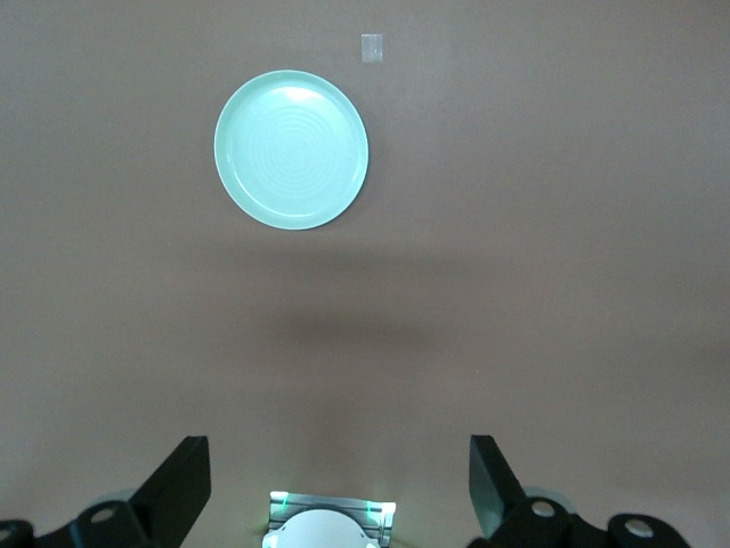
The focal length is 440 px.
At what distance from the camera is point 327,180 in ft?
1.803

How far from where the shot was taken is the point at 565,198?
1.825ft

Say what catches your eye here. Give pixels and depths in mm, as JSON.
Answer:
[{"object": "green plate", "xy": [292, 151], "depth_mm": 540}]

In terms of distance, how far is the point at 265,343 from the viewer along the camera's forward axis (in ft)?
2.017

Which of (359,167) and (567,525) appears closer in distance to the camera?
(567,525)

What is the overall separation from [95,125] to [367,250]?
0.367 m

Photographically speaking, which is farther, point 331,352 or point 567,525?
point 331,352

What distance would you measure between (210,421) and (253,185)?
35.5 cm

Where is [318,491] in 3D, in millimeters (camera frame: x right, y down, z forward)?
(-78, 331, 685)

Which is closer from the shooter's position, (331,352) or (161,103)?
(161,103)

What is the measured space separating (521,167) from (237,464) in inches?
23.13

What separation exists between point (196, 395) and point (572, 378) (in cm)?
54.1

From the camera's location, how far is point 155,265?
0.584m

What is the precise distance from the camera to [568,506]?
27.13 inches

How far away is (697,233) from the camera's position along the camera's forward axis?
568 mm

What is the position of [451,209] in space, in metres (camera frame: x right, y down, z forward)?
(0.105, -0.088, 0.561)

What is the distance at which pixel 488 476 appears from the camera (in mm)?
124

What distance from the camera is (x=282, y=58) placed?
513 mm
